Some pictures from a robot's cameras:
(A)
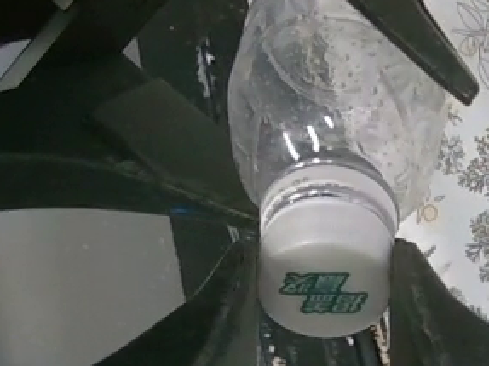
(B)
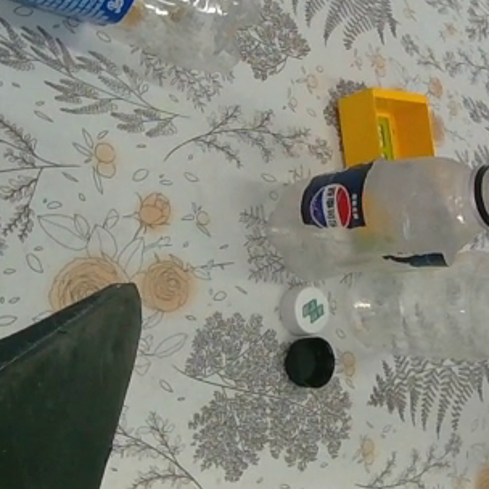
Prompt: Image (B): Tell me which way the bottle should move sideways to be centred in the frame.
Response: left

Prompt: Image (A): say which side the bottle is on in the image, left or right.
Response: right

